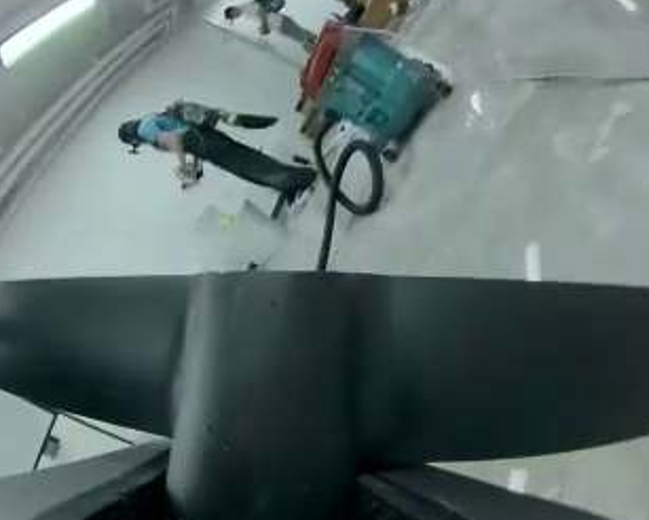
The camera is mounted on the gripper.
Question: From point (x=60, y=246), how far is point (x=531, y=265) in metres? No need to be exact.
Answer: 3.30 metres.

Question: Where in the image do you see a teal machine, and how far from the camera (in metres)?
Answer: (x=368, y=87), 1.00 metres

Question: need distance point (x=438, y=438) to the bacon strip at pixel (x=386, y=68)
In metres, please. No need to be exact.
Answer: Not in the image.

